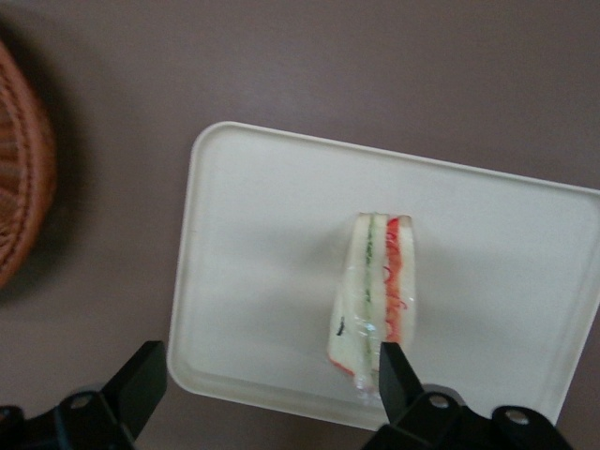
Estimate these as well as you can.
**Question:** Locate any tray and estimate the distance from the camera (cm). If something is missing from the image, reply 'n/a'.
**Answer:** column 262, row 281, 34.3 cm

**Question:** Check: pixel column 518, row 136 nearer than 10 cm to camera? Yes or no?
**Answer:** No.

